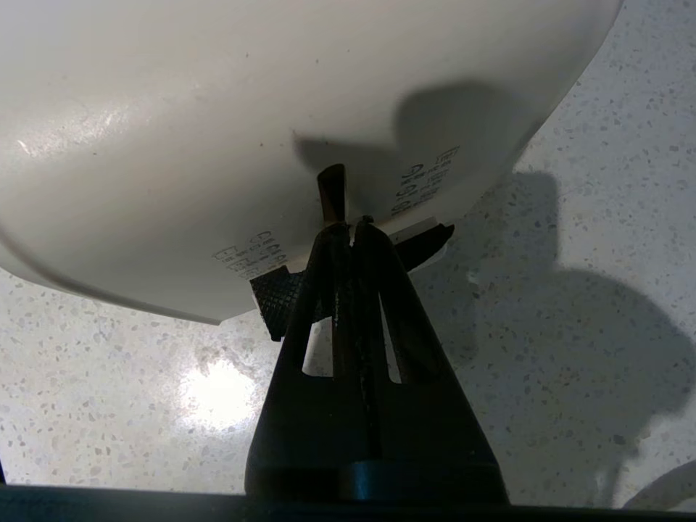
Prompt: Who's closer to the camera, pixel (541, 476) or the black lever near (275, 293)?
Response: The black lever near (275, 293) is nearer.

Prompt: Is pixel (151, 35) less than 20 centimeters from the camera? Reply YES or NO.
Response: YES

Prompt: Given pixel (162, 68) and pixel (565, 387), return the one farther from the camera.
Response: It would be pixel (565, 387).

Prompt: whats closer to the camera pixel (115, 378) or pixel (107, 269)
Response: Pixel (107, 269) is in front.

